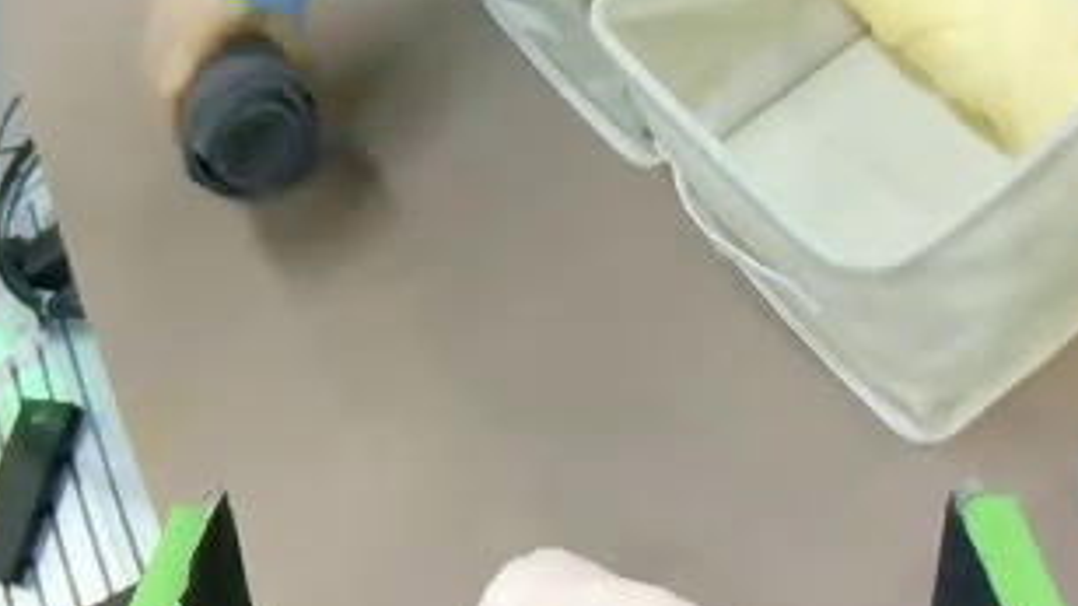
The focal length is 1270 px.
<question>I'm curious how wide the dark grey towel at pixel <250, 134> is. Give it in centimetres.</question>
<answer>7.7</answer>
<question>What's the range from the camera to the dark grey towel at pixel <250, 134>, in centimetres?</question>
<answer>69.7</answer>
